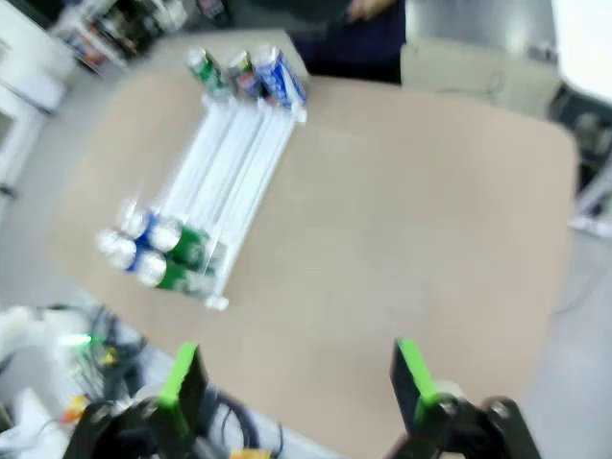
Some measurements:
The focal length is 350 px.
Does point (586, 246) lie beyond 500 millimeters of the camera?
Yes

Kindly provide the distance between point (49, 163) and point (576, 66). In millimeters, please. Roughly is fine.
3778 millimeters

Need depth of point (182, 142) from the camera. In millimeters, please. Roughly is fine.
716 millimeters

